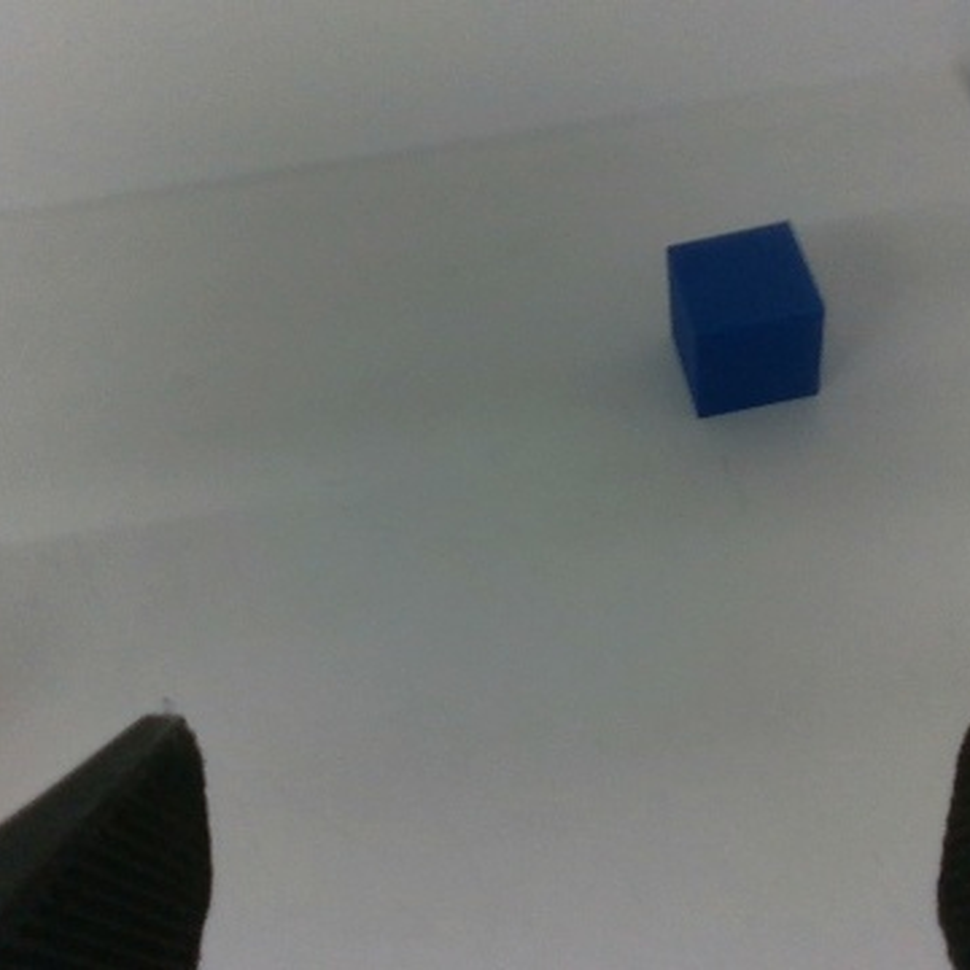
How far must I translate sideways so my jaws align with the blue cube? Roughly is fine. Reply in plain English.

Taken left-right from the claw, the blue cube is located 0.08 metres right.

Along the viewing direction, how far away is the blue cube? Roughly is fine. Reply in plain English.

The range from the camera to the blue cube is 0.47 metres.

